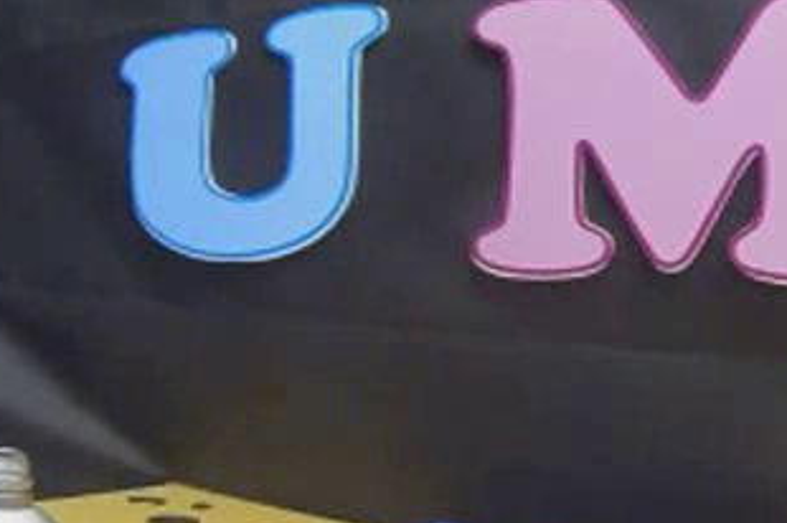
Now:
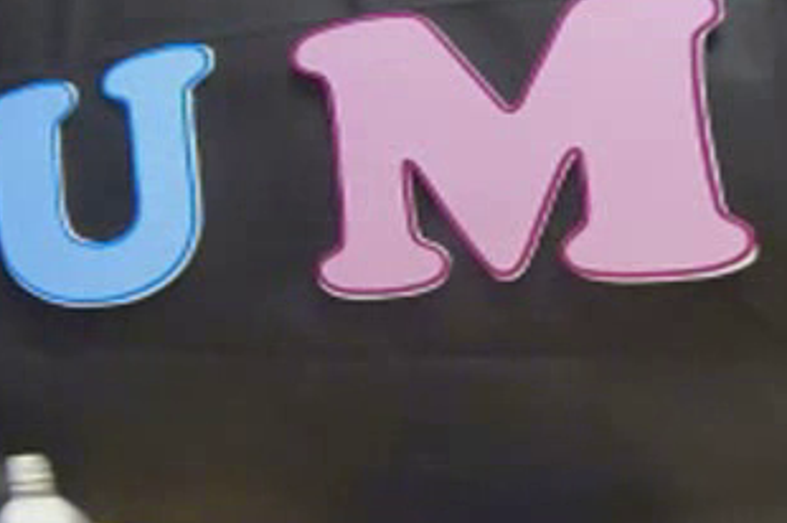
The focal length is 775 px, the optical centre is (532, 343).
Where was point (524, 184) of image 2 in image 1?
[700, 176]
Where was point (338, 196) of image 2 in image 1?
[506, 171]
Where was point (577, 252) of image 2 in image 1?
[745, 250]
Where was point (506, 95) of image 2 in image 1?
[692, 84]
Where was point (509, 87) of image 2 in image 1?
[696, 77]
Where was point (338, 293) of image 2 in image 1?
[492, 270]
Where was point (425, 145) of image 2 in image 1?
[602, 128]
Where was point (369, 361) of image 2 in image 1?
[513, 343]
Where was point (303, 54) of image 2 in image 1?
[484, 24]
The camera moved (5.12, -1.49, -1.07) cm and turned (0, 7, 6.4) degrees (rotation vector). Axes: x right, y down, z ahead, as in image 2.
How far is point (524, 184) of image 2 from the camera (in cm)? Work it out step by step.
In image 1: (700, 176)
Lens distortion: too large to triangulate
Estimated depth ≈ 60.8 cm
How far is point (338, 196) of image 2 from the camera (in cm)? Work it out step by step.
In image 1: (506, 171)
Lens distortion: too large to triangulate
Estimated depth ≈ 65.4 cm
